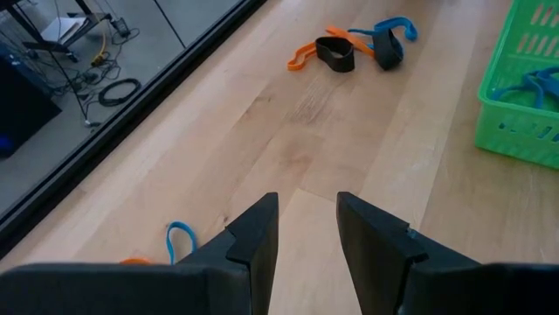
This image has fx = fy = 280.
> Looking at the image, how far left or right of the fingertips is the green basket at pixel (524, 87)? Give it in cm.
Best guess: 19.5 cm to the right.
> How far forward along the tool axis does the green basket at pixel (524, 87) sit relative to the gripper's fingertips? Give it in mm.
About 148 mm, forward only.
